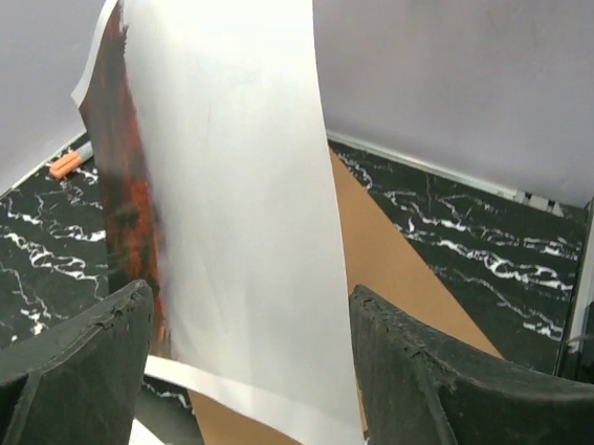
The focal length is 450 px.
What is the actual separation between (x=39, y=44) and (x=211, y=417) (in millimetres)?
554

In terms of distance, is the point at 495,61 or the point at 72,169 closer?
the point at 495,61

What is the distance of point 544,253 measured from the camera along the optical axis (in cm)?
56.5

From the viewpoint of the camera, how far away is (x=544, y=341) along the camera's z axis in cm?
48.6

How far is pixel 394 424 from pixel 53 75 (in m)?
0.709

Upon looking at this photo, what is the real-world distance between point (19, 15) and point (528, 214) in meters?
0.715

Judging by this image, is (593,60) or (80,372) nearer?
(80,372)

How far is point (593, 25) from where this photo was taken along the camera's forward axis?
0.504m

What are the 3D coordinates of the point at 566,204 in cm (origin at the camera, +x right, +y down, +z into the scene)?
(36.2, -2.3, 64.4)

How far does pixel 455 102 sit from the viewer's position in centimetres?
62.5

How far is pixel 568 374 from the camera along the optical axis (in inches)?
18.06

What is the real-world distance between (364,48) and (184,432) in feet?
1.713

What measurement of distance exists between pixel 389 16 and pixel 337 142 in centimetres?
18.6

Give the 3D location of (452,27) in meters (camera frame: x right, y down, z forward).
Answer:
(0.183, -0.232, 0.563)

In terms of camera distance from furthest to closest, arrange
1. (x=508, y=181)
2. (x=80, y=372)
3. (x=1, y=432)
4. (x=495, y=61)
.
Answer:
(x=508, y=181), (x=495, y=61), (x=80, y=372), (x=1, y=432)

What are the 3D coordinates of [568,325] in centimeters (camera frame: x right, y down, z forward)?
(28.6, 10.9, 50.0)

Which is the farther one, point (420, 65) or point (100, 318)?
point (420, 65)

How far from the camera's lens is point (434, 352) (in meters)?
0.095

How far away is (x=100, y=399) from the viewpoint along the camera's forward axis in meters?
0.099

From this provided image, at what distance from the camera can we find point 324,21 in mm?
627

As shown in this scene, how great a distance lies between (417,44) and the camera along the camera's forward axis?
593 millimetres

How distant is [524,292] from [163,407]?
40.9cm

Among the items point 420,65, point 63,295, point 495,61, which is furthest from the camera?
point 420,65
